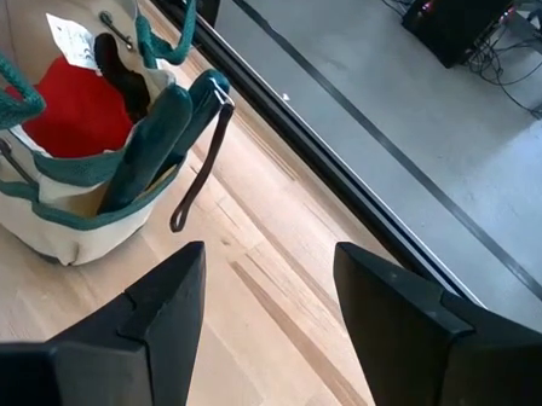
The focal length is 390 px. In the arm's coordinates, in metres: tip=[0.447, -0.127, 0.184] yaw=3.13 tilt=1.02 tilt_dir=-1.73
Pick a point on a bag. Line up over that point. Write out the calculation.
Bag: pixel (40, 189)
Going straight down, the gripper lands at: (185, 384)
Offset right in the image ≈ -0.091 m
Offset up in the image ≈ 0.061 m
Image right, in the arm's axes = (cos(yaw), sin(yaw)) = (cos(3.13), sin(3.13)) = (-1.000, 0.012)
Image up, in the arm's axes = (-sin(yaw), cos(yaw)) = (-0.012, -1.000)
Move = offset right × image right + offset up × image up = -0.091 × (-1.000, 0.012) + 0.061 × (-0.012, -1.000) = (0.090, -0.062) m
Goal = tip + move = (0.447, -0.127) + (0.090, -0.062) = (0.537, -0.189) m
Length of the move = √(0.090² + (-0.062)²) = 0.109 m
Already lined up (within 0.02 m)? 0.109 ≥ 0.02, so no
